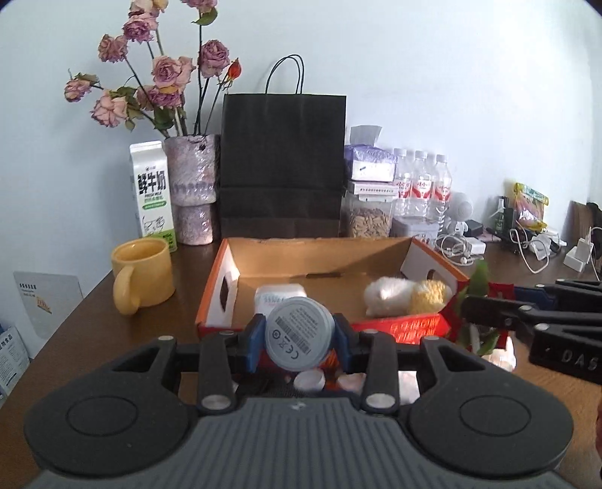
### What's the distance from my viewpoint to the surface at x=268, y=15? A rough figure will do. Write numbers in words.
Fifty centimetres

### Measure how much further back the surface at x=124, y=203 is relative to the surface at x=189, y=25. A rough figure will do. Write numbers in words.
Sixteen centimetres

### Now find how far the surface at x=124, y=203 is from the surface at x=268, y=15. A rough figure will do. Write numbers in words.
Sixty-one centimetres

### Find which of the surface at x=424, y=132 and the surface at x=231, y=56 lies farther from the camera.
The surface at x=424, y=132

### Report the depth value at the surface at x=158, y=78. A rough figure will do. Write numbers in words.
Thirty-seven centimetres

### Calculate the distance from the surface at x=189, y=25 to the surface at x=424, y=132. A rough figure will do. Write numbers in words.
Sixty-six centimetres

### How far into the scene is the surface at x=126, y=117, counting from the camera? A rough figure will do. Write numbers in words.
Forty-one centimetres

